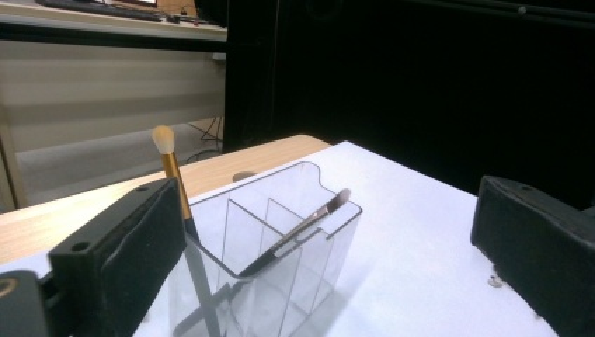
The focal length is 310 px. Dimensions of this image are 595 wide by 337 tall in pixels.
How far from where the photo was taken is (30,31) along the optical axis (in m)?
0.703

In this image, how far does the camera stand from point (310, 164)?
248 mm

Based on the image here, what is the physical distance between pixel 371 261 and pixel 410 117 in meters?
0.948

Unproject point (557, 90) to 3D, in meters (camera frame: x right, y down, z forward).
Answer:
(0.755, -0.227, 0.878)

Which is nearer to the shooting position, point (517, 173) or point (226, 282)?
point (226, 282)

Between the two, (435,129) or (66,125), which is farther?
(66,125)

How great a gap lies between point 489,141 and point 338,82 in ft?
1.995

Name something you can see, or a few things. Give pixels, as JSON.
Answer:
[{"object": "clear organizer", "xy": [281, 259]}]

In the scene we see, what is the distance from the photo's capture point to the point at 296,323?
0.216 meters

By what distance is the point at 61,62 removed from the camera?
110.9 cm

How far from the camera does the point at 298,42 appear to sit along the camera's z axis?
1.371 meters

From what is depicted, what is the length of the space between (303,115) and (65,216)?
1202mm

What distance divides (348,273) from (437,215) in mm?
197

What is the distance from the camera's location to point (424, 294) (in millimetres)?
284

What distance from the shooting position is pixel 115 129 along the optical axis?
54.15 inches

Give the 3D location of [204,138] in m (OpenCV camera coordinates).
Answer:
(-0.624, -0.202, 2.027)

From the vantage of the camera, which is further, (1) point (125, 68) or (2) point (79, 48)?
(1) point (125, 68)

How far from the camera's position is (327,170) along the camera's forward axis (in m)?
0.486
